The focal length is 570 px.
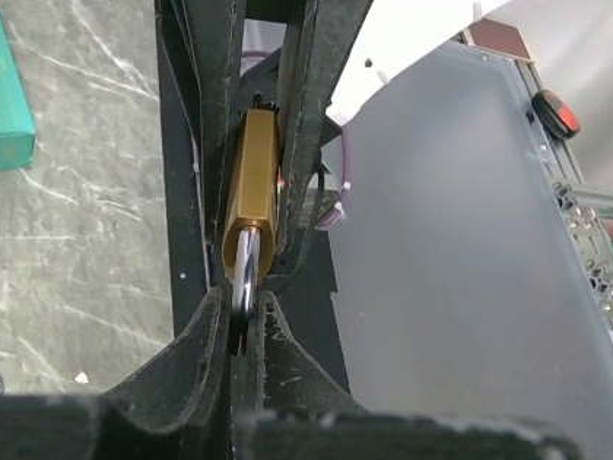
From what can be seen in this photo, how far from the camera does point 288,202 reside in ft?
0.478

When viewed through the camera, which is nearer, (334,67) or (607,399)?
(334,67)

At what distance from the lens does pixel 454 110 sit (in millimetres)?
781

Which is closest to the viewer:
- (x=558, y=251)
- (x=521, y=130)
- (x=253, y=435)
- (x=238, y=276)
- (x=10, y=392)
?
(x=253, y=435)

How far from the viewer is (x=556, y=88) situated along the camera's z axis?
1123 mm

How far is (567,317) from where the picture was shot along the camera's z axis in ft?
2.262

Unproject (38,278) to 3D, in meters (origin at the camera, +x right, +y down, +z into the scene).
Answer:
(-0.208, 0.038, 0.431)

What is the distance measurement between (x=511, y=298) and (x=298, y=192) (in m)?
0.570

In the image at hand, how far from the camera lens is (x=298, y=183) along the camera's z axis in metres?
0.145

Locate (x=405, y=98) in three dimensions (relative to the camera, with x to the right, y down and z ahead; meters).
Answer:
(0.126, -0.169, 0.744)

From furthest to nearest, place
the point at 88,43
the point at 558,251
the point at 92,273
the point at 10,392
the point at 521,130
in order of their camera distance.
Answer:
the point at 521,130 > the point at 558,251 > the point at 88,43 > the point at 92,273 > the point at 10,392

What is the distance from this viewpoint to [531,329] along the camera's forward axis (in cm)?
65.2

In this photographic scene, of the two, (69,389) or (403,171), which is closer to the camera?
(69,389)

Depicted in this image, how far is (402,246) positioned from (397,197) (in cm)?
6.1

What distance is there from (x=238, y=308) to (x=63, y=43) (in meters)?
0.518

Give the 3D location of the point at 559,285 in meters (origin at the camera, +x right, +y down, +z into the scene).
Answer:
(0.307, 0.068, 0.711)

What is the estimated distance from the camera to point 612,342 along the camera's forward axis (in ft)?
2.316

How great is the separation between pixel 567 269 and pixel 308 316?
38.7cm

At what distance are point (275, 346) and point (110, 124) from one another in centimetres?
47.5

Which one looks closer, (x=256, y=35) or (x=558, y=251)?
(x=256, y=35)

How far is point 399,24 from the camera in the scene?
0.419 m

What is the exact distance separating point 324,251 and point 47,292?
25.9cm

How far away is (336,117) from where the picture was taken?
452mm
